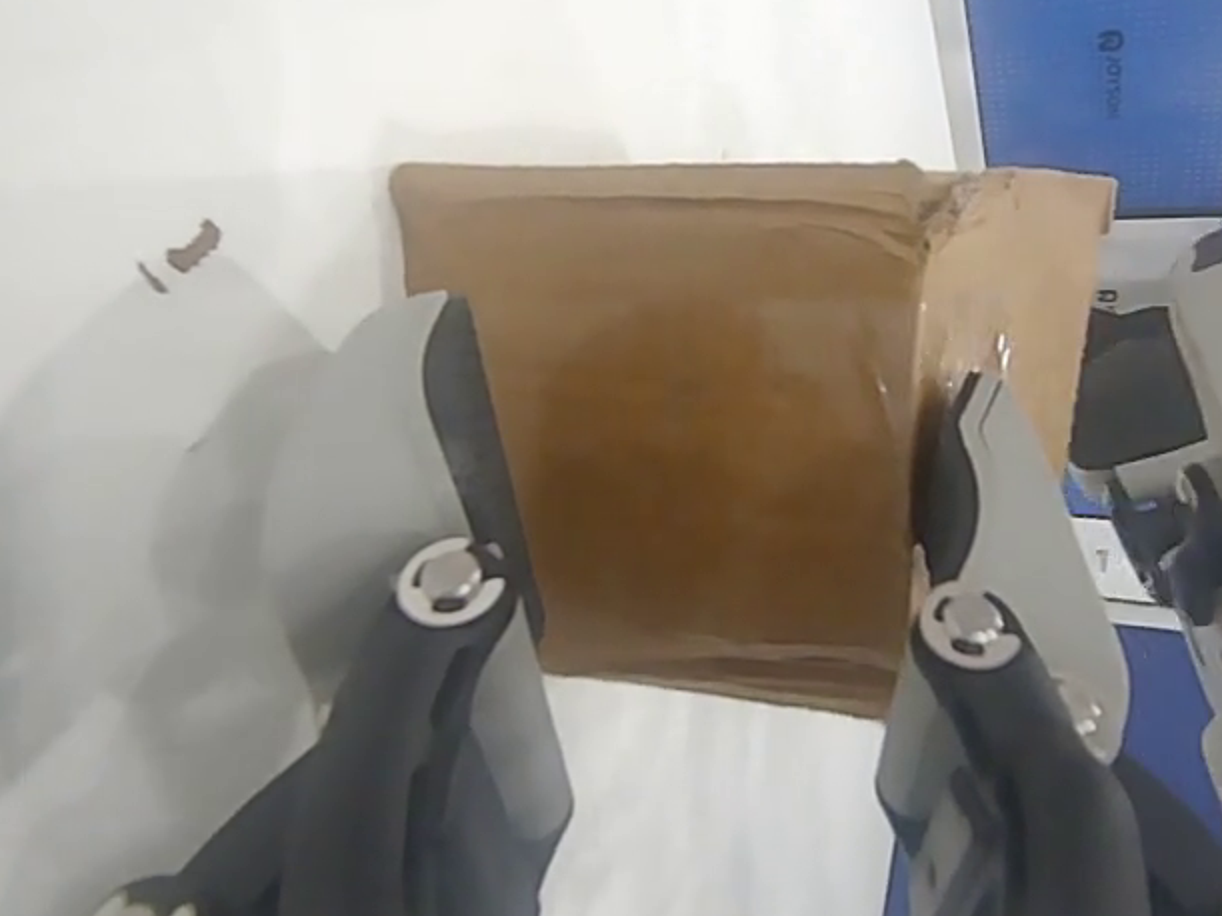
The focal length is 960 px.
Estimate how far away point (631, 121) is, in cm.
21.0
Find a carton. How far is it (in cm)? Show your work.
Location: (679, 465)
Endpoints: (752, 165), (752, 701)
Span in pixels = 701 - 165 = 536 px
Actual span ≈ 7.1 cm
Distance from the camera = focal length × actual span / span in pixels = 960 × 7.1 / 536 = 12.7 cm
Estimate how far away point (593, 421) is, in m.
0.125
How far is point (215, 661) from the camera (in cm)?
11.9
